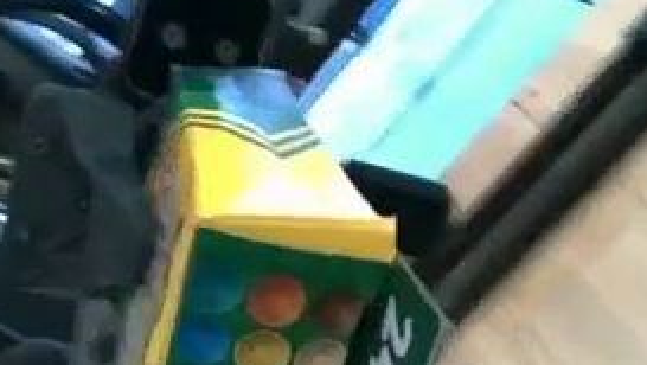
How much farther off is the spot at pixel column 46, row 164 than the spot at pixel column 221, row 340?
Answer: about 9.0 cm
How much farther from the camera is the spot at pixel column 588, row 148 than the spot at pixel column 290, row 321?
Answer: about 44.6 cm
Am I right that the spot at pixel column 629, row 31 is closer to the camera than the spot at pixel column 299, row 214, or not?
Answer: no
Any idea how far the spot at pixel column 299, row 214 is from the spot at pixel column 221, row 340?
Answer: about 2.4 cm
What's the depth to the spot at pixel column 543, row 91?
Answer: about 67.6 cm
